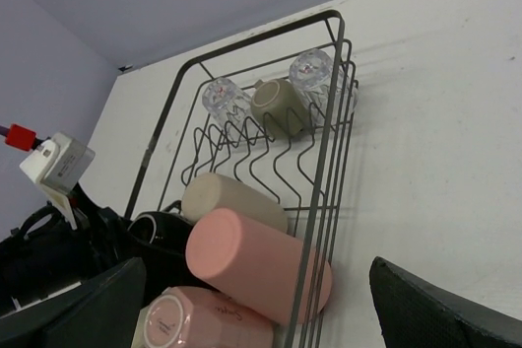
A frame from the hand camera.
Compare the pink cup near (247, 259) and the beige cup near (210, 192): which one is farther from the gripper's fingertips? The beige cup
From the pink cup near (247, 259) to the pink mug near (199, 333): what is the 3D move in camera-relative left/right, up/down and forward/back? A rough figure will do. Left 41 mm, down 65 mm, forward 21 mm
